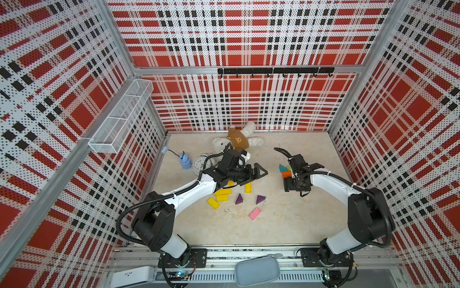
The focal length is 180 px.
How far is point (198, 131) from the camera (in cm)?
128.8
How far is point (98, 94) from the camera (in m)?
0.729
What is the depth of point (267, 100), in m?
1.105
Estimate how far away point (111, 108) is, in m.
0.738
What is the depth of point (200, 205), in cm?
90.6
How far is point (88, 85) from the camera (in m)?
0.662
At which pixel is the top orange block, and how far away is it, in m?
(284, 173), 1.014 m
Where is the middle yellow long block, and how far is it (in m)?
(223, 191), 0.948 m
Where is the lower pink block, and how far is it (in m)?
(256, 212), 0.872 m
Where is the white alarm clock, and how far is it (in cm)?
(198, 163), 102.7 cm
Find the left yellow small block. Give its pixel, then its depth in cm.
(213, 203), 90.6 cm
